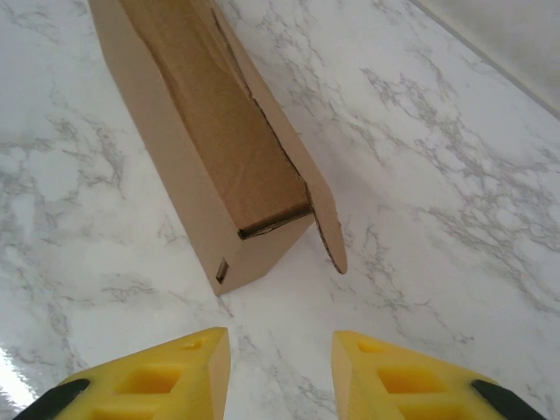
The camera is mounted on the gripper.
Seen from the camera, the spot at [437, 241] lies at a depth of 0.367 m.
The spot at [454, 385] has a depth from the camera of 0.062 m.
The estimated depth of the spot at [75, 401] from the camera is 0.058 m.
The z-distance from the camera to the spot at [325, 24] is 0.459 m.
